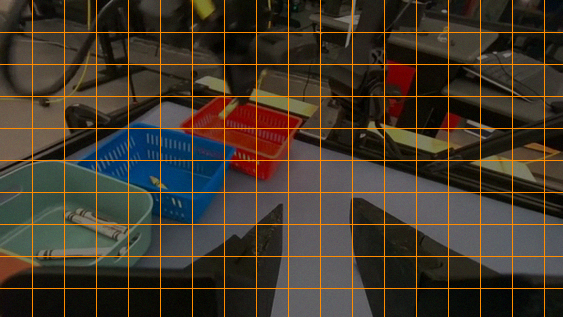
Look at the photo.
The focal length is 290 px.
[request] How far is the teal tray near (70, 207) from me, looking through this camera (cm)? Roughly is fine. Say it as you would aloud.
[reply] Thirty-three centimetres
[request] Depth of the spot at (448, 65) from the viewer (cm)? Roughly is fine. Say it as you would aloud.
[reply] Sixty-nine centimetres
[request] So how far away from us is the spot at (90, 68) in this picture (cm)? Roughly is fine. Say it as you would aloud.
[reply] Two hundred sixty-seven centimetres
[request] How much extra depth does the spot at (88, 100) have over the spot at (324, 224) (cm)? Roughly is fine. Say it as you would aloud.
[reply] One hundred eighty-seven centimetres
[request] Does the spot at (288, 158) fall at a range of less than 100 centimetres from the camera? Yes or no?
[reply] Yes
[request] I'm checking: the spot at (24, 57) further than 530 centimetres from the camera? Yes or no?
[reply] No
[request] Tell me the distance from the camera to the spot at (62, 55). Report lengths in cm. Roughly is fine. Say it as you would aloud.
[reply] Two hundred eighty-six centimetres
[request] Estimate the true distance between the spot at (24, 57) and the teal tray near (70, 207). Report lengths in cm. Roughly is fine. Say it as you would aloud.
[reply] Three hundred forty-five centimetres
